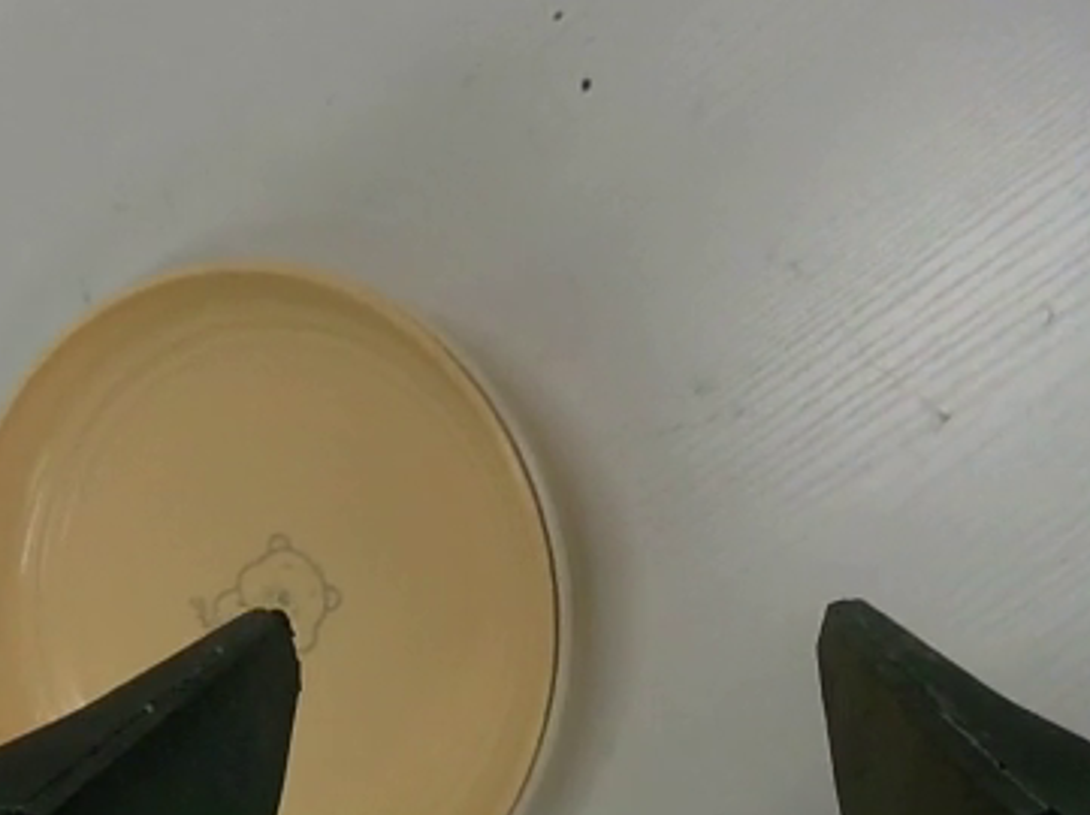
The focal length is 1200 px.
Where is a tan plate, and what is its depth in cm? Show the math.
Pixel: (234, 499)
Opposite edges: (22, 386), (528, 794)
Apparent size = √((528 - 22)² + (794 - 386)²) = 650 px
Physical size ≈ 19.7 cm
Depth = focal length × physical size / apparent size = 1200 × 19.7 / 650 = 36.4 cm
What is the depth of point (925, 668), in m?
0.116
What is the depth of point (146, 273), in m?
0.399
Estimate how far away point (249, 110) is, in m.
0.387
